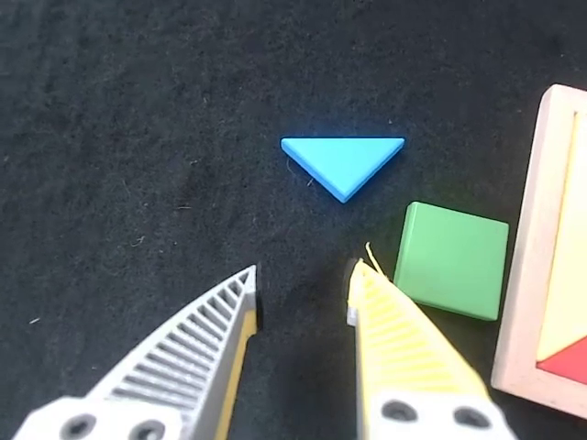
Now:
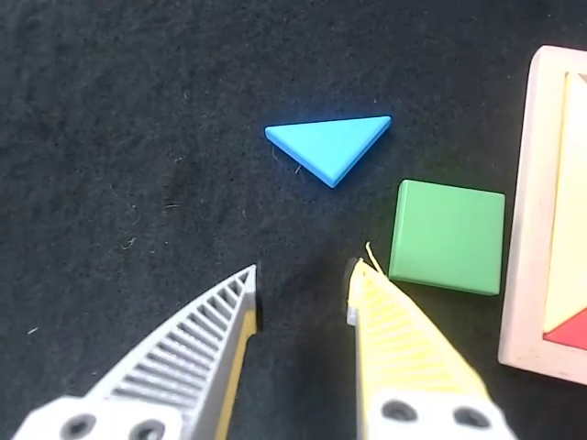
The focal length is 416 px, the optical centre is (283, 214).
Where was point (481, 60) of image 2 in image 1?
[495, 91]
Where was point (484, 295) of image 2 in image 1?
[482, 320]
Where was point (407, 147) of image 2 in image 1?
[418, 169]
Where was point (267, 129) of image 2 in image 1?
[283, 140]
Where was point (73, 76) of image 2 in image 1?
[95, 70]
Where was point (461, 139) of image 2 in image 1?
[471, 167]
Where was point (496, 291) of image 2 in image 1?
[494, 317]
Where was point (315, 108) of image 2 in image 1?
[332, 124]
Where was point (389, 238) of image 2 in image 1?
[395, 256]
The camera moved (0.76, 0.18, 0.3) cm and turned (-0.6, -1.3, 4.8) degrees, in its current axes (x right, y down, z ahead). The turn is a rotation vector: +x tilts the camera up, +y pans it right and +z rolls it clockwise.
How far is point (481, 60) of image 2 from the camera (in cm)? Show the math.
In image 1: (495, 91)
Lens distortion: small
Without the rotation = (495, 91) rotated by (0.6, 1.3, -4.8) degrees = (496, 67)
Disparity in x = 496 - 481 = 15 px
Pixels from centre = 496 - 283 = 213 px
Depth = (focal length * move right - pixels from centre * move ahead) / disparity = (416 * 0.76 - 213 * 0.3) / 15 = (316.16 - 63.9) / 15 = 252.26 / 15 = 16.8 cm
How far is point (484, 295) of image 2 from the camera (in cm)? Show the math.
In image 1: (482, 320)
Lens distortion: small
Without the rotation = (482, 320) rotated by (0.6, 1.3, -4.8) degrees = (501, 299)
Disparity in x = 501 - 484 = 17 px
Pixels from centre = 501 - 283 = 218 px
Depth = (focal length * move right - pixels from centre * move ahead) / disparity = (416 * 0.76 - 218 * 0.3) / 17 = (316.16 - 65.4) / 17 = 250.76 / 17 = 14.8 cm
